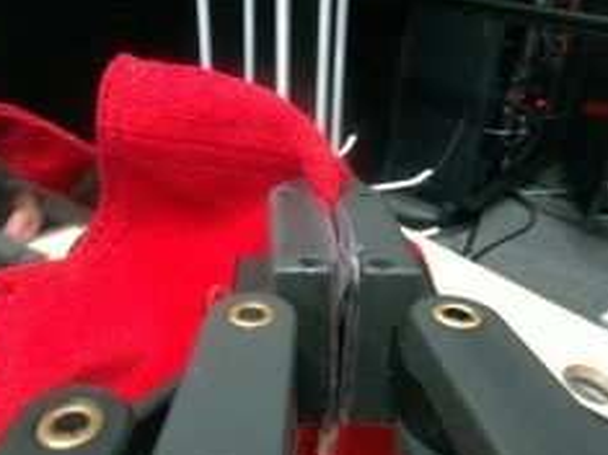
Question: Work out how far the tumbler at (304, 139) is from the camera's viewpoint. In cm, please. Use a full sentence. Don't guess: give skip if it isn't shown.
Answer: skip

Question: Find the depth of the spot at pixel (120, 298). In cm, please. Use a full sentence.
Answer: Relative to the camera, the spot at pixel (120, 298) sits at a depth of 13.6 cm.

Question: The spot at pixel (435, 275) or the spot at pixel (391, 40), which one's closer? Use a full sentence.
Answer: Of the spot at pixel (435, 275) and the spot at pixel (391, 40), the one nearer the lens is the spot at pixel (435, 275).

